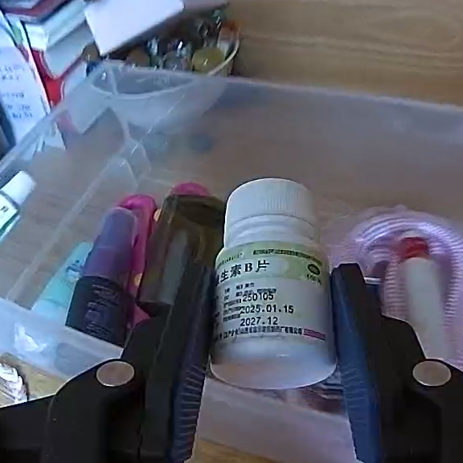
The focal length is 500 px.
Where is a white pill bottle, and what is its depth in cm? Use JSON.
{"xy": [274, 329], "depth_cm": 10.0}
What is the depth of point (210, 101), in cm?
26.8
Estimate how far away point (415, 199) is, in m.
0.261
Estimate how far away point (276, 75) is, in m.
0.376
